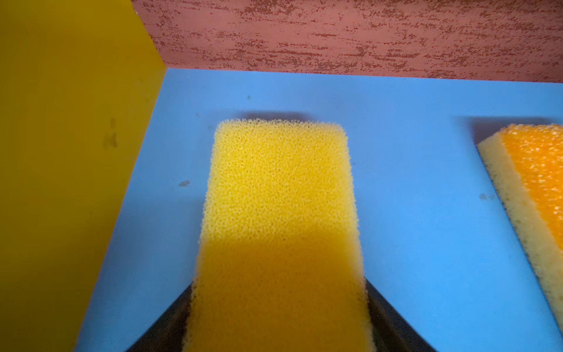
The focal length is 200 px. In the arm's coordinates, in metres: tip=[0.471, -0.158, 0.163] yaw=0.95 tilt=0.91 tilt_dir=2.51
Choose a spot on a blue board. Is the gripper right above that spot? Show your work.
Blue board: at (448, 268)
Spot straight below the gripper: (277, 288)
Gap right in the image ~ 0.092 m
Gap up in the image ~ 0.008 m
Image right, in the arm's axes = (cos(yaw), sin(yaw)) = (cos(0.95), sin(0.95)) = (0.582, 0.813)
Image up, in the arm's axes = (-sin(yaw), cos(yaw)) = (-0.813, 0.582)
Move = gap right * image right + gap up * image up = 0.092 * (0.582, 0.813) + 0.008 * (-0.813, 0.582) = (0.047, 0.079) m
Target = tip + move = (0.471, -0.158) + (0.047, 0.079) = (0.518, -0.079) m
Distance to move = sqrt(0.047**2 + 0.079**2) = 0.092 m
Lined up (within 0.02 m)? 0.092 >= 0.02, so no
